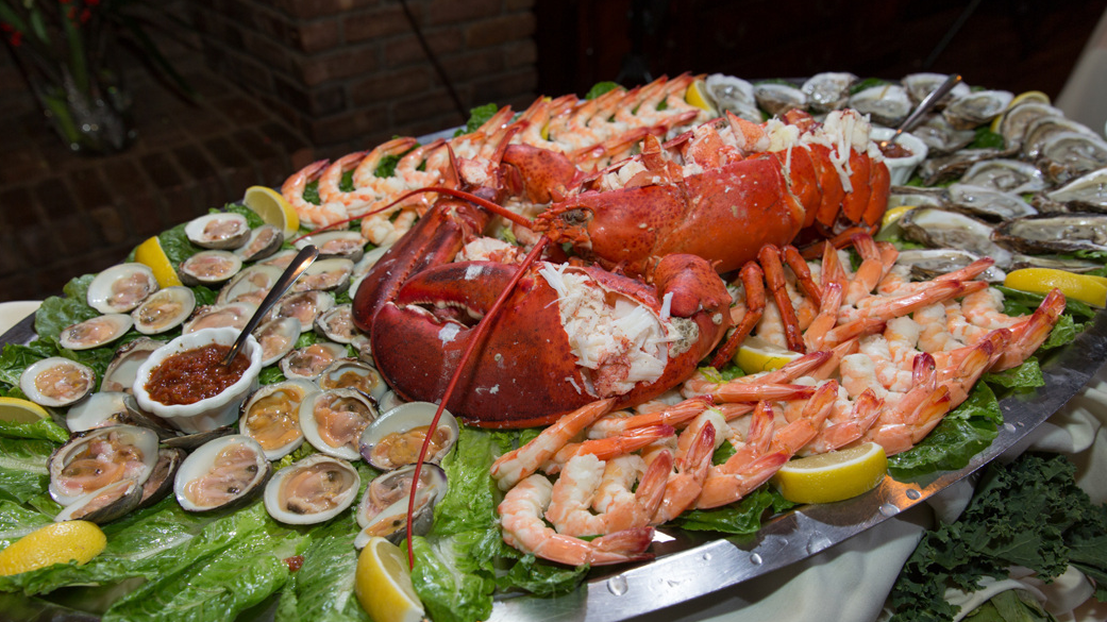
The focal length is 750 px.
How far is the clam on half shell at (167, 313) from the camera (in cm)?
62.6
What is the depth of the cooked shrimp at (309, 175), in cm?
73.0
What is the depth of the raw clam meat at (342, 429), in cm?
52.8
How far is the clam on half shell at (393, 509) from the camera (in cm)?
47.0
